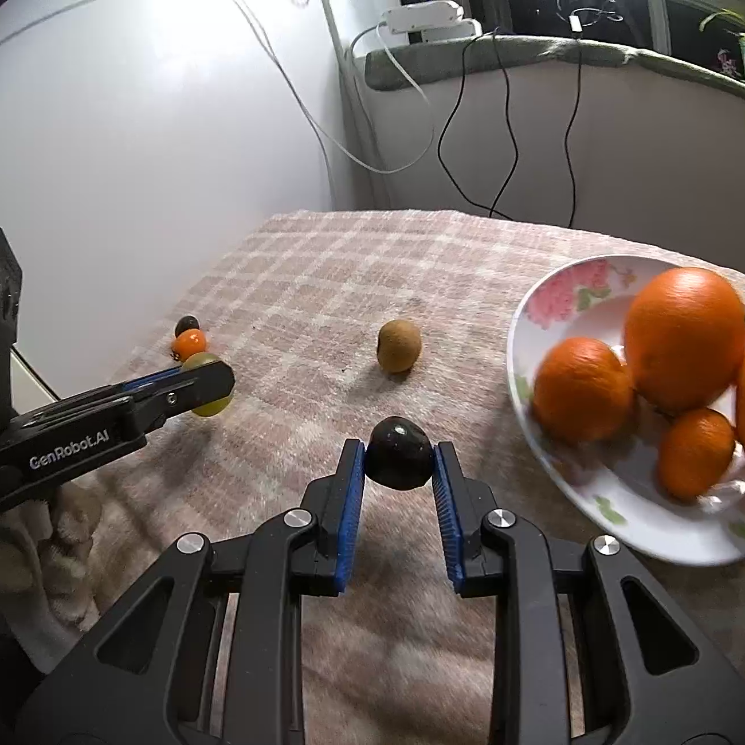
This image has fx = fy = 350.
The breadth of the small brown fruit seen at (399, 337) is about 2.3 centimetres.
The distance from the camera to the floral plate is 17.5 centimetres.
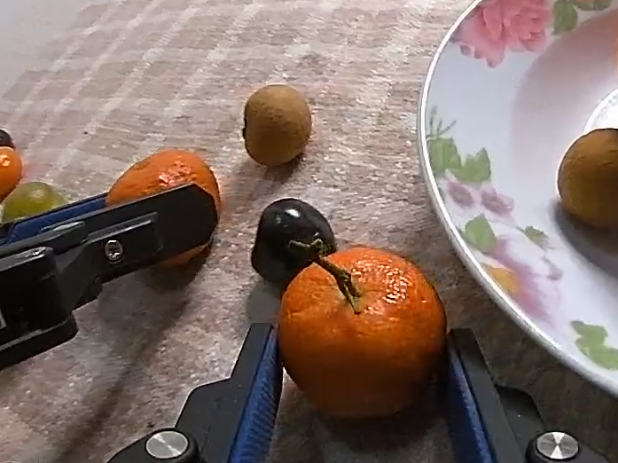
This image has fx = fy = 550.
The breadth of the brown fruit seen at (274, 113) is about 2.3 centimetres.
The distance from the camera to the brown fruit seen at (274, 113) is 18.2 centimetres.
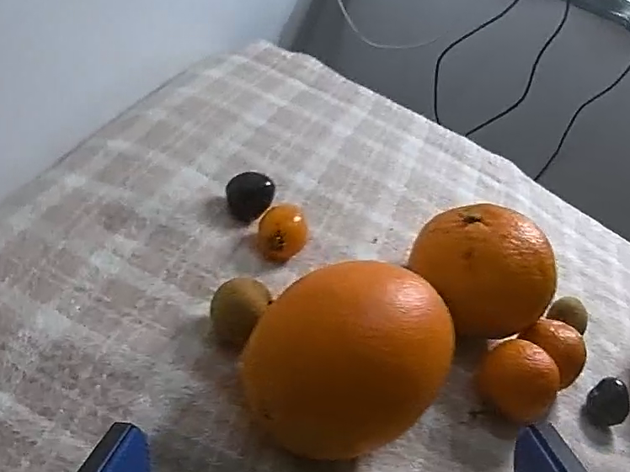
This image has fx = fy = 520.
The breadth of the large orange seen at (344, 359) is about 7.1 centimetres.
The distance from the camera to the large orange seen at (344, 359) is 14.8 centimetres.
